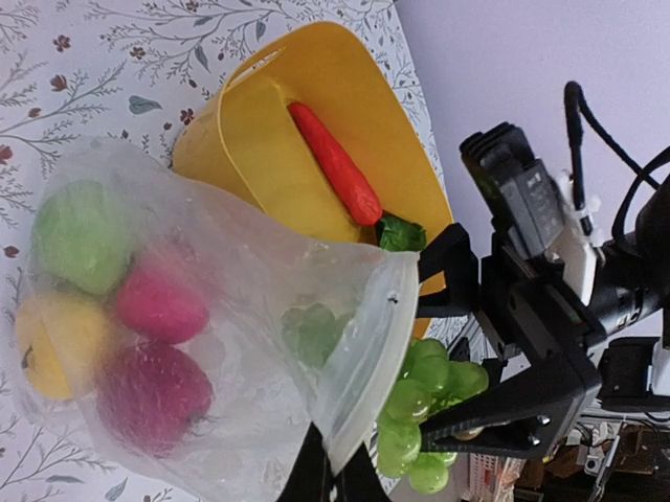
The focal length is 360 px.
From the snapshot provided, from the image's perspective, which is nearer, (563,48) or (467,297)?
(467,297)

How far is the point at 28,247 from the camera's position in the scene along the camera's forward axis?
200mm

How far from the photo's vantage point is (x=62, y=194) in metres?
0.207

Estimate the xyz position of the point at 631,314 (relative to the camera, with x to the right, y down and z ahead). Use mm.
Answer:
(165, 37, 147)

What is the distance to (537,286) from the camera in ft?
0.513

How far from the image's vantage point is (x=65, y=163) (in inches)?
8.45

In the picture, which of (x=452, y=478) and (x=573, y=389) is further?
(x=452, y=478)

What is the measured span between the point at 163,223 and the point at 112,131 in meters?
0.097

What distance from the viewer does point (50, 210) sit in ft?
0.652

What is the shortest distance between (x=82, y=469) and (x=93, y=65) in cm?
34.4

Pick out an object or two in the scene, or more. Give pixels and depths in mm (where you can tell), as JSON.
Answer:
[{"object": "zipper", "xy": [379, 333]}, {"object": "green fruit", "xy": [79, 235], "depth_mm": 208}, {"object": "yellow lemon", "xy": [58, 340], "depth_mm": 193}]

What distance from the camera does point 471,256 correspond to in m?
0.212

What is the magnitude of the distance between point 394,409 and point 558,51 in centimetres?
67.1

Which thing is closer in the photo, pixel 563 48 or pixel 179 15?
pixel 179 15

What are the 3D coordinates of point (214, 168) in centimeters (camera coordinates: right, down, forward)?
(-7.9, -5.2, 22.6)

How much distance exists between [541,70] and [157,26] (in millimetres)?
619

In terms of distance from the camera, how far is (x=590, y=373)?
105mm

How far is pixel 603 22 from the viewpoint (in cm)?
41.0
